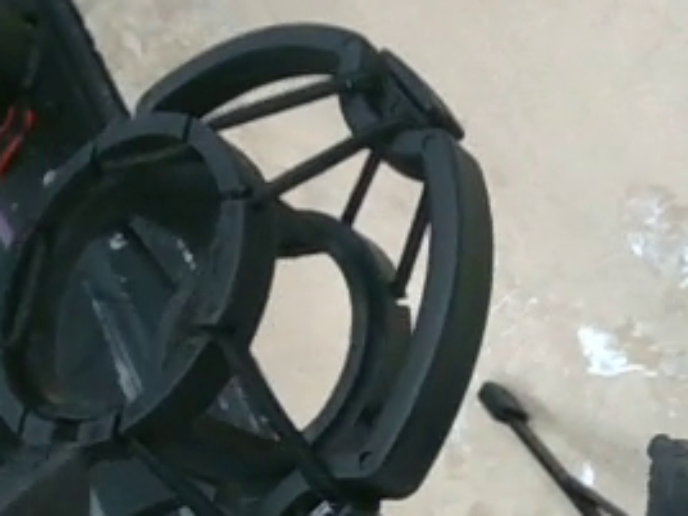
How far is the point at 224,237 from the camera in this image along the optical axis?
0.15 metres

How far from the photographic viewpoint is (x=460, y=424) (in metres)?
0.46

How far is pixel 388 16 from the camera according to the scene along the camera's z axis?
0.50 metres

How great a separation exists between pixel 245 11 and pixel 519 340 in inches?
8.60

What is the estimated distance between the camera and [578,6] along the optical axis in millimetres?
447

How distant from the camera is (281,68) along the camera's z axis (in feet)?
0.61

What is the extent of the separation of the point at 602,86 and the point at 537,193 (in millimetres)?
49

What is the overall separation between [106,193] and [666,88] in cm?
29.6

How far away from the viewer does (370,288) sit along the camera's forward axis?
0.17 m

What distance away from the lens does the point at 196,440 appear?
6.06 inches

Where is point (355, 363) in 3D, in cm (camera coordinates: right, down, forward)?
(0.2, 1.5, 15.8)

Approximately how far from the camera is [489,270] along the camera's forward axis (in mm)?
152

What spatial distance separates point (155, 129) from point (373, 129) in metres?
0.03

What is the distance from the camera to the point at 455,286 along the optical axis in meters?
0.15

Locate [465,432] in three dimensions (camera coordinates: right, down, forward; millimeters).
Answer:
(50, 71, 455)

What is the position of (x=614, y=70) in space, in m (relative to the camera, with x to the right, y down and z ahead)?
(0.106, -0.073, 0.435)
